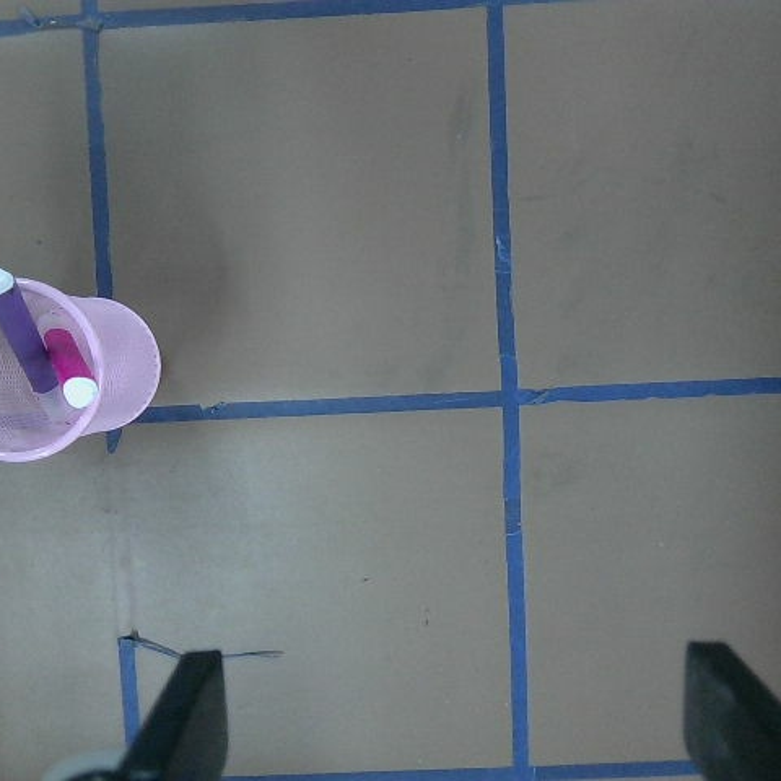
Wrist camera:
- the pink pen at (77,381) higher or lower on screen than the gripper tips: higher
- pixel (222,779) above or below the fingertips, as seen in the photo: below
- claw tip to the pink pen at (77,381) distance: 26.1 centimetres
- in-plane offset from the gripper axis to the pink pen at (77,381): left: 16.1 centimetres, then up: 4.0 centimetres
